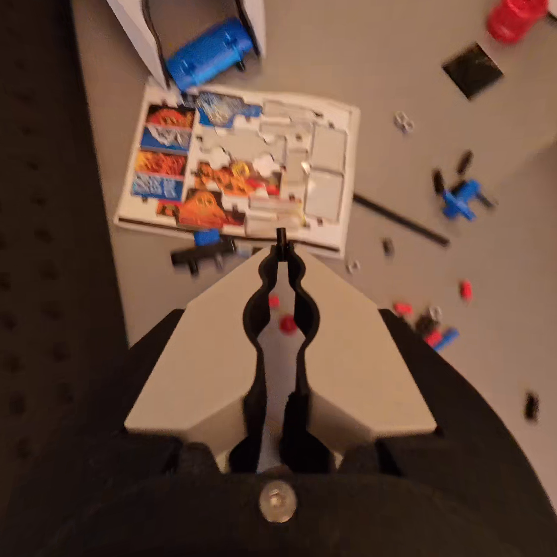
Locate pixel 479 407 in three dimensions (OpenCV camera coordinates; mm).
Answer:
(43, 27, 67)

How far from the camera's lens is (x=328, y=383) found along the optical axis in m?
0.073

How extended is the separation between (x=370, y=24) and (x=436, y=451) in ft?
0.913

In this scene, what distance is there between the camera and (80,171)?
0.193m

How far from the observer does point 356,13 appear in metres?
0.233

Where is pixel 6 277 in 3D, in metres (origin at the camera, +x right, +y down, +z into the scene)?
(-0.146, 0.000, 0.174)

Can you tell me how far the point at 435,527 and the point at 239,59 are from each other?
0.251 m

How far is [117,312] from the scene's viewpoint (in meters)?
0.187

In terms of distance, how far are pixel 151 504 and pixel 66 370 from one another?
0.151 m

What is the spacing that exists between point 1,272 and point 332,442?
195 millimetres

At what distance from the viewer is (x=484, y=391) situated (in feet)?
0.641

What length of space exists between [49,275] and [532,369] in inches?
11.41

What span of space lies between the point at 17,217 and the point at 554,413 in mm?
334

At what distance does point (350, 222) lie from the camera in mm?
209

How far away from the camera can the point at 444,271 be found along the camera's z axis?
0.677 feet

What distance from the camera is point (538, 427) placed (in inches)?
7.60

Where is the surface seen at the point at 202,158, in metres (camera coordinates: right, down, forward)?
(-0.049, -0.078, 0.210)

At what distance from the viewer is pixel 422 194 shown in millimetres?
214

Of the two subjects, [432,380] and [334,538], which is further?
[432,380]
